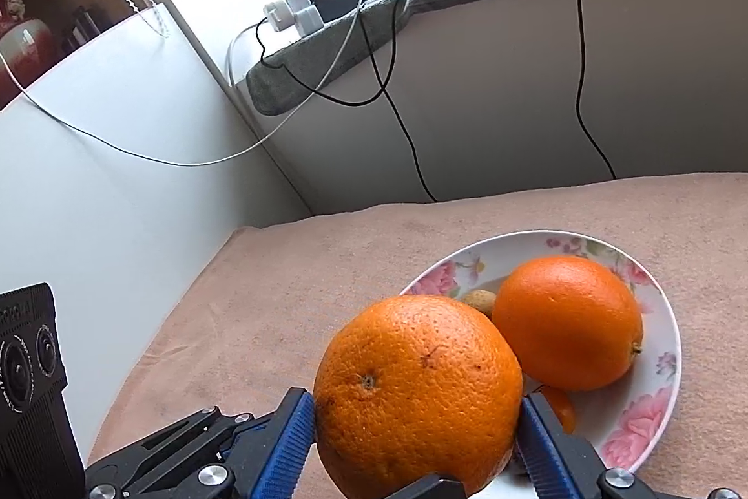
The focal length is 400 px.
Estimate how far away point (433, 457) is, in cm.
9.8
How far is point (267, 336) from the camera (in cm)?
35.6
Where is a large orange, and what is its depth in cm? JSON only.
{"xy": [420, 382], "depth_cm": 10.3}
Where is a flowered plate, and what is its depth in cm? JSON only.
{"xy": [621, 417], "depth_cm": 15.9}
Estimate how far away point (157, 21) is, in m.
0.395
